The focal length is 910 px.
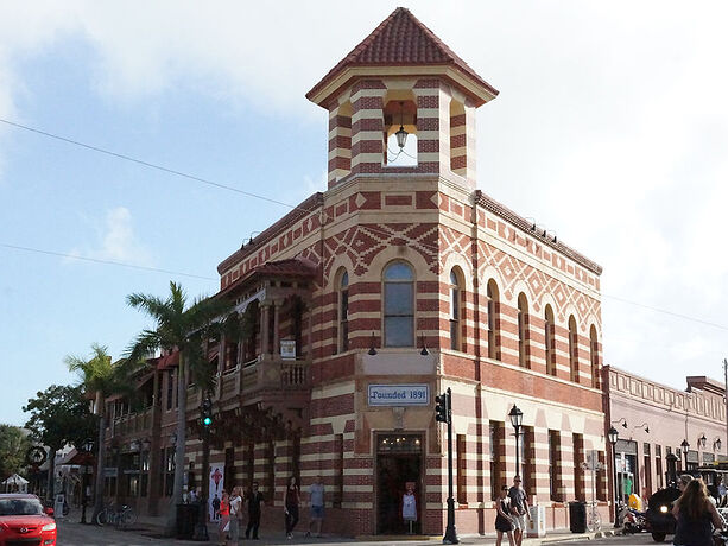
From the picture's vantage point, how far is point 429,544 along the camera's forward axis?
79.9 feet

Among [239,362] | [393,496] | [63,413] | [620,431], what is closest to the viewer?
[393,496]

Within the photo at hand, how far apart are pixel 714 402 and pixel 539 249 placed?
28319 millimetres

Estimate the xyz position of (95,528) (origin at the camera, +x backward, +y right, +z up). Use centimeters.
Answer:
(-3632, -1069, -1020)

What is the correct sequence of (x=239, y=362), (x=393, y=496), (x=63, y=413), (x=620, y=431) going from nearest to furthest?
1. (x=393, y=496)
2. (x=239, y=362)
3. (x=620, y=431)
4. (x=63, y=413)

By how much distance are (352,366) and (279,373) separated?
2908mm

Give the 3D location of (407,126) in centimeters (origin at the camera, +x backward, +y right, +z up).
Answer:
(-3190, 155, 516)

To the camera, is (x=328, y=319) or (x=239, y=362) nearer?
(x=328, y=319)

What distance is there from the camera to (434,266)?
89.0ft

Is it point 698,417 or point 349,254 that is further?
point 698,417

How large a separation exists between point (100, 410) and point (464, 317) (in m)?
21.9

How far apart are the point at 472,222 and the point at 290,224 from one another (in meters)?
7.01

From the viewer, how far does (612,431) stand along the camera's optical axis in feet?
109

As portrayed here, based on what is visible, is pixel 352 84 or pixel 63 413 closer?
pixel 352 84

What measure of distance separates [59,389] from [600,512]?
46622 millimetres

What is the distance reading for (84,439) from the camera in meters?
50.8

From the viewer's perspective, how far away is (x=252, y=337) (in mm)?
33829

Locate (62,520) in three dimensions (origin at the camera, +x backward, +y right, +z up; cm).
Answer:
(-4423, -1463, -1201)

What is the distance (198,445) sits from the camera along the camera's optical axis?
38568 millimetres

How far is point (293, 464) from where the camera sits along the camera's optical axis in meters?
29.8

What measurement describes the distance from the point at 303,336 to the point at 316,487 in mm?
5329

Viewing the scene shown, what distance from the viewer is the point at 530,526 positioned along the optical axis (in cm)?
2904

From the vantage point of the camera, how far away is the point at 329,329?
92.9ft
